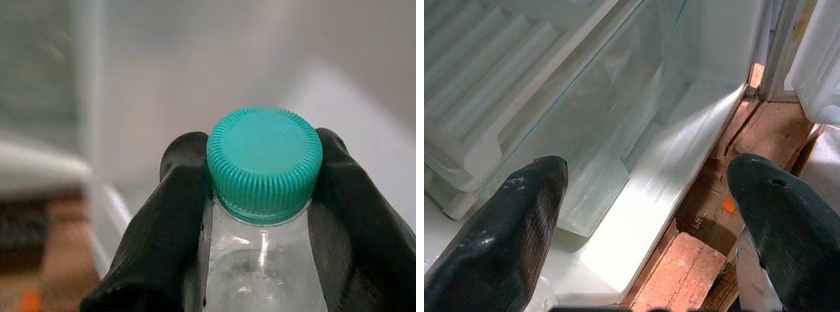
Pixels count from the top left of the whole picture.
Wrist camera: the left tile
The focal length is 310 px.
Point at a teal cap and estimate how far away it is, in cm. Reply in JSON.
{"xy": [265, 161], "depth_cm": 7.5}
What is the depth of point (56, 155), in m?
0.383
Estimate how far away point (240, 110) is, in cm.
8.9
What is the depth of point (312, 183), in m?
0.076
